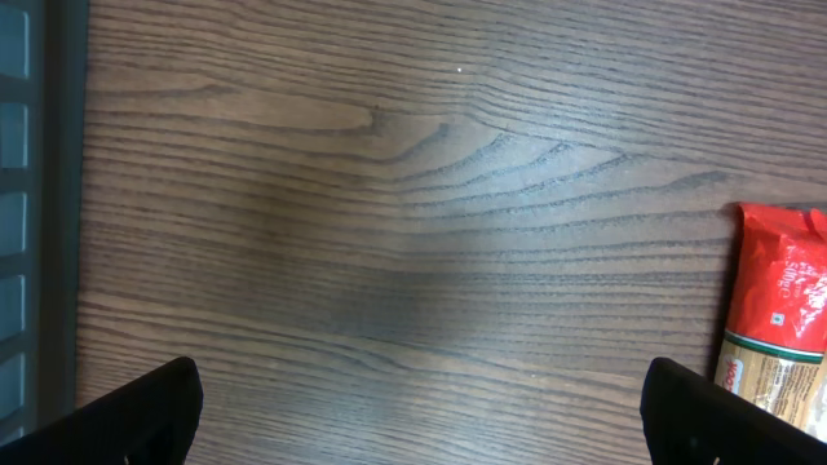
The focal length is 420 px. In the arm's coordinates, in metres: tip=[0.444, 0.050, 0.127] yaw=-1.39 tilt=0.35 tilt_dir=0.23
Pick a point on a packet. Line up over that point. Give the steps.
Packet: pixel (770, 370)
Going straight down, the gripper lands at: (418, 269)
Gap right in the image ≈ 0.173 m
Gap up in the image ≈ -0.043 m
Image right, in the arm's axes = (cos(yaw), sin(yaw)) = (cos(-1.39), sin(-1.39)) = (0.180, -0.984)
Image up, in the arm's axes = (-sin(yaw), cos(yaw)) = (0.984, 0.180)
Move = gap right × image right + gap up × image up = 0.173 × (0.180, -0.984) + (-0.043) × (0.984, 0.180) = (-0.011, -0.178) m
Goal = tip + move = (0.444, 0.050) + (-0.011, -0.178) = (0.433, -0.128) m
Distance to move = √((-0.011)² + (-0.178)²) = 0.178 m
Lined up before the move (within 0.02 m)? 0.178 ≥ 0.02, so no
